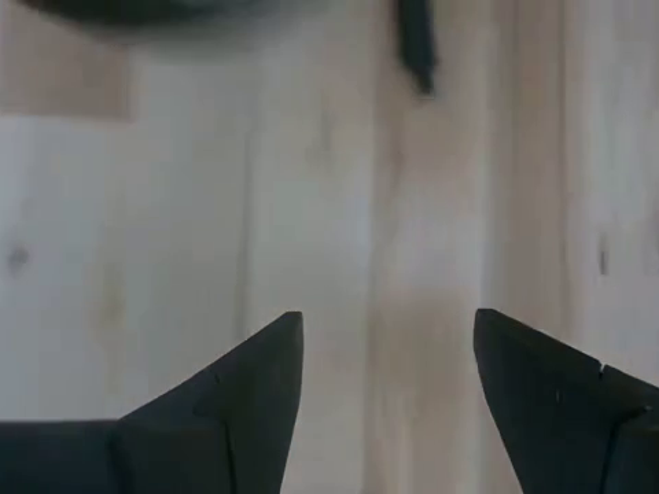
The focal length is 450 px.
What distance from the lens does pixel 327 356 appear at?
0.16 metres

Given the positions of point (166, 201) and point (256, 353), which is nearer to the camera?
point (256, 353)

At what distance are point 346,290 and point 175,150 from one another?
80 millimetres

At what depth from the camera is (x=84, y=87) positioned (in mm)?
161

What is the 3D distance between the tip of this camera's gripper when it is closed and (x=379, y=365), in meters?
0.06

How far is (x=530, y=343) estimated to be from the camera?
8.2 centimetres

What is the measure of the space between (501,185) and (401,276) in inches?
2.11

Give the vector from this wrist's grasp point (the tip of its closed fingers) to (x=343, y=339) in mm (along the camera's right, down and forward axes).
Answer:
(-9, 15, 54)

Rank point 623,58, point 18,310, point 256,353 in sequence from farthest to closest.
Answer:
point 623,58 > point 18,310 > point 256,353

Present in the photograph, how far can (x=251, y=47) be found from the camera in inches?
6.59

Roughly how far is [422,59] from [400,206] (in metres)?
0.06

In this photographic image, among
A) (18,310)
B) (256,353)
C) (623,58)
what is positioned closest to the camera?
(256,353)

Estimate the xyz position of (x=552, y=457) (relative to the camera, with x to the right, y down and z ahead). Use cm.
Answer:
(3.7, 3.5, 7.2)

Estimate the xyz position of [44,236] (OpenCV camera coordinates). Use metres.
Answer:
(-0.098, -0.004, 0.157)

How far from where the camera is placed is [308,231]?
16.4 cm

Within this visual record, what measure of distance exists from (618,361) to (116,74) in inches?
8.65

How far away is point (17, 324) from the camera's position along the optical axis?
0.15m

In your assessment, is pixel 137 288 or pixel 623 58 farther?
pixel 623 58

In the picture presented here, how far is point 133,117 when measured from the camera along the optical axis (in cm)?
16.2

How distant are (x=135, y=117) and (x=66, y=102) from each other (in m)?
0.02

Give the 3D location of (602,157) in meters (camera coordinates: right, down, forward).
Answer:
(0.111, -0.037, 0.176)

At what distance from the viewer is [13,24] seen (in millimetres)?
161

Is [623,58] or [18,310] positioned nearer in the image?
[18,310]

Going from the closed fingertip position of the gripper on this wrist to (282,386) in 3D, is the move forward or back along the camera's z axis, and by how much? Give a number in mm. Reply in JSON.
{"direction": "back", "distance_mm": 25}

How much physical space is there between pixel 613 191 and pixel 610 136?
23mm

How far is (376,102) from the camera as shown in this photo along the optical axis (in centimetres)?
17.0

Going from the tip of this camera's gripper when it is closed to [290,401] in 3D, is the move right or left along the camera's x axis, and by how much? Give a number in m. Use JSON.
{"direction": "left", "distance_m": 0.023}
